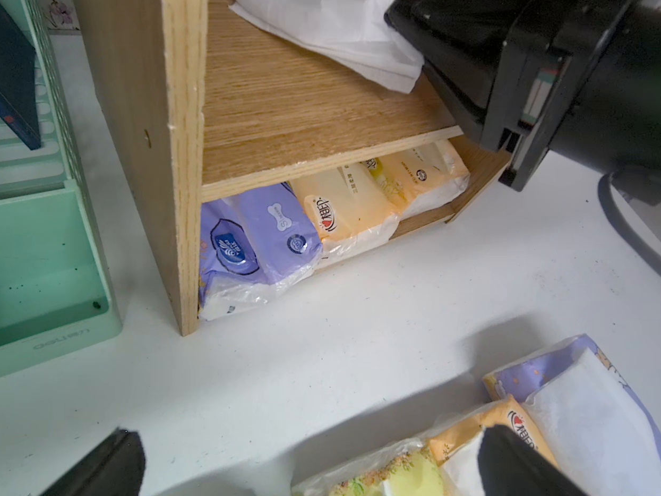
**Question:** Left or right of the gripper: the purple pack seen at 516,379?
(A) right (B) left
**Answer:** A

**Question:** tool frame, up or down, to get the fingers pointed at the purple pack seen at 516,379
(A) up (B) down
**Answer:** B

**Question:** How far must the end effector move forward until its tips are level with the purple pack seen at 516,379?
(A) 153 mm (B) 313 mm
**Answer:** A

